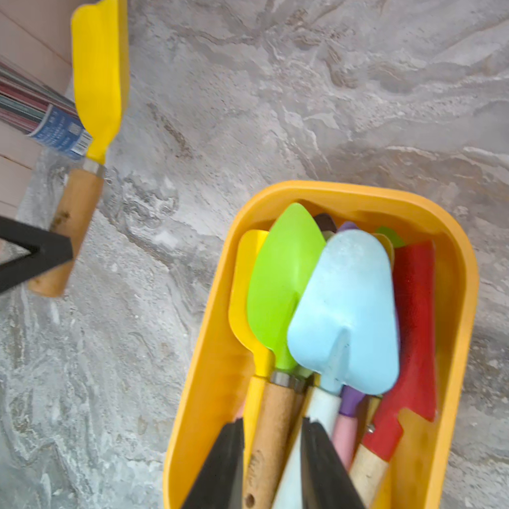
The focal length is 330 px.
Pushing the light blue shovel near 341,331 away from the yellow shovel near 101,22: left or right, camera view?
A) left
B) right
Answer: B
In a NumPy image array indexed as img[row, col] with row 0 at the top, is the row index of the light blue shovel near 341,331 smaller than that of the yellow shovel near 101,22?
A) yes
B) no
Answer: B
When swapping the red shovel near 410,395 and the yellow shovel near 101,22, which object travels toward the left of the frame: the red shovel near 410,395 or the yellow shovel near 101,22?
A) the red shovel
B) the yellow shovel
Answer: A
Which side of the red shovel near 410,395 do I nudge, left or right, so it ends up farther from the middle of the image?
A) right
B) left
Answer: B
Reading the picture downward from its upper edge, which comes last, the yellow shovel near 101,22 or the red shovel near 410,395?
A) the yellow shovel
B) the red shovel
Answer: B
